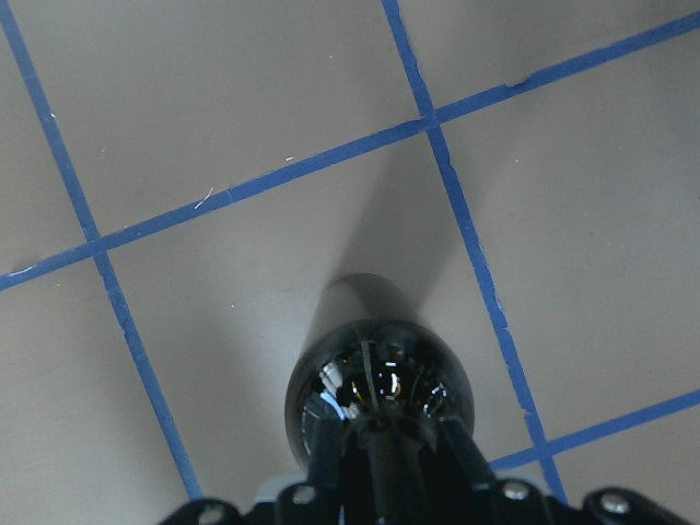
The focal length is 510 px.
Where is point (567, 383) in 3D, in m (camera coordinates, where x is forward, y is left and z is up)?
(0.346, -0.144, -0.085)

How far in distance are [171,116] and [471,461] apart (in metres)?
0.30

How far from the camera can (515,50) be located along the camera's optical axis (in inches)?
12.93

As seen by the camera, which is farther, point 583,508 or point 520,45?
point 520,45

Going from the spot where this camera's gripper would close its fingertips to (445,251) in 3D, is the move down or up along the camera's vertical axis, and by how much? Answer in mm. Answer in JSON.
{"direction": "up", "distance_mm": 66}

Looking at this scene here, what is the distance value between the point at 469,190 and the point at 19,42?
1.040 feet

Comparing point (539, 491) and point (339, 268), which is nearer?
point (539, 491)

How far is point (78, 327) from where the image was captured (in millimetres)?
350

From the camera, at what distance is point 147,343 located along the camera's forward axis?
35.0cm

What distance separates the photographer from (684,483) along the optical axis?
1.149 feet

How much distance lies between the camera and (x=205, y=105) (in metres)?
0.34

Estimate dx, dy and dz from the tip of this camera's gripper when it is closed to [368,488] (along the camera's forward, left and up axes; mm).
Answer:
(-40, 8, 6)

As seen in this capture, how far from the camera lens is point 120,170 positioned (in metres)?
0.34

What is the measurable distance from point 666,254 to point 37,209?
1.400 feet

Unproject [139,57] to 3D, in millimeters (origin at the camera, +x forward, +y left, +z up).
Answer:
(334, 144, 134)

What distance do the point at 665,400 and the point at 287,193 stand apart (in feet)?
0.97

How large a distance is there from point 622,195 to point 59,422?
419 millimetres

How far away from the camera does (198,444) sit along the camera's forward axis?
1.167 ft

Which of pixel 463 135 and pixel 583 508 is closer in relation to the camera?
pixel 583 508

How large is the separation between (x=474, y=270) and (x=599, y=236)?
86 mm

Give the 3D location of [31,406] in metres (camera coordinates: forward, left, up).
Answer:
(0.356, 0.231, -0.104)

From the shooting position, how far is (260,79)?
13.14 inches

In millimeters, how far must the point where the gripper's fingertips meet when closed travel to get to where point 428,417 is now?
19

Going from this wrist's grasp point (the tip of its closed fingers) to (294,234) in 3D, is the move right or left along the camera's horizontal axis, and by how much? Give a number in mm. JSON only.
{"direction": "left", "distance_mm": 53}

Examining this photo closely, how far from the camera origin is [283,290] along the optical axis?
1.133ft
